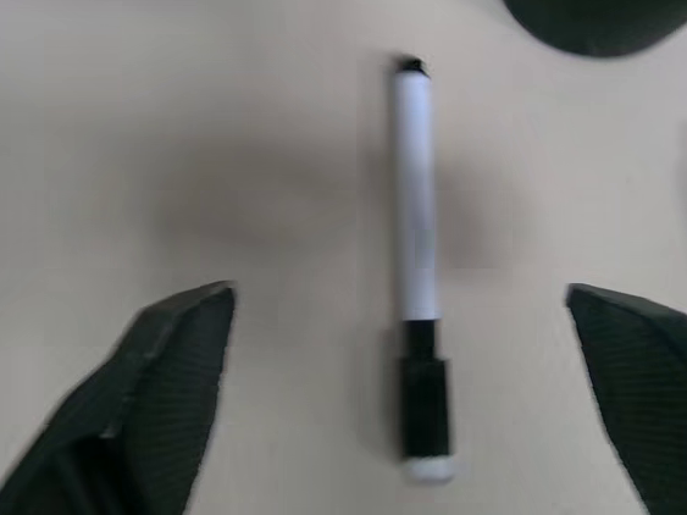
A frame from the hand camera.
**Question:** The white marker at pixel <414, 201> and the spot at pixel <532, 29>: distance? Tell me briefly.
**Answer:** 6.4 centimeters

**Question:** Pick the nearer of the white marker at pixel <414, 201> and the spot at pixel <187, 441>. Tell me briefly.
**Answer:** The spot at pixel <187, 441>.

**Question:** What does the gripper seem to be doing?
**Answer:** Reaching to pick up a marker

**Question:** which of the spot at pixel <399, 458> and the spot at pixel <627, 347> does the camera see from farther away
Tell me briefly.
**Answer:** The spot at pixel <399, 458> is further away.

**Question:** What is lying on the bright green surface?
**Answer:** The surface is pale off-white, not bright green, and a marker pen is lying on it.

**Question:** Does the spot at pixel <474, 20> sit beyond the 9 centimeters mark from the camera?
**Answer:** Yes

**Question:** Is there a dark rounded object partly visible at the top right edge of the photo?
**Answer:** Yes, part of a dark rounded object shows at the top right edge.

